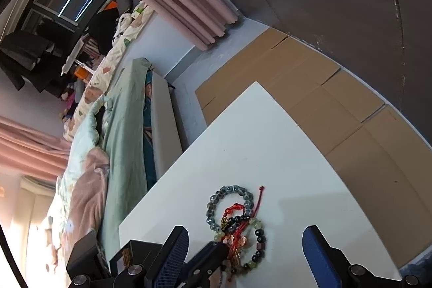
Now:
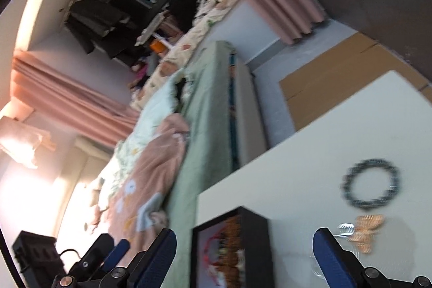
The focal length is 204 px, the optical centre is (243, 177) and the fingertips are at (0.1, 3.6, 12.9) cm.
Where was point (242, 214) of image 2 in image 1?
[132, 246]
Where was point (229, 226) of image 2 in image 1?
[125, 257]
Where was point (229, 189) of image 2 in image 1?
[136, 219]
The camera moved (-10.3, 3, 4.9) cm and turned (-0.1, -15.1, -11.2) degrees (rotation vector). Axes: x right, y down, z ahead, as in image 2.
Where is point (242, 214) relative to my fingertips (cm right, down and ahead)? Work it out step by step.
In image 1: (132, 246)
Lens distortion: too large to triangulate
Depth by eye ≈ 23.6 cm
Right of the camera = (x - centre x) · depth / focal length = (242 - 243) · 23.6 / 204 = -0.1 cm
Down from the camera = (y - centre y) · depth / focal length = (214 - 177) · 23.6 / 204 = 4.3 cm
From the fingertips = (right, down, depth) - fingertips = (-0.1, 4.3, 23.6) - (0.1, 3.6, 12.9) = (-0.2, 0.7, 10.7) cm
If I closed now, would that point be between the fingertips? no
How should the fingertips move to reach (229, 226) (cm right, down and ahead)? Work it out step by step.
In image 1: (125, 257)
Lens distortion: too large to triangulate
Depth by eye ≈ 23.4 cm
Right of the camera ≈ -1.6 cm
Down from the camera ≈ 5.8 cm
From the fingertips = (right, down, depth) - fingertips = (-1.6, 5.8, 23.4) - (0.1, 3.6, 12.9) = (-1.7, 2.2, 10.5) cm
If I closed now, would that point be between the fingertips? no
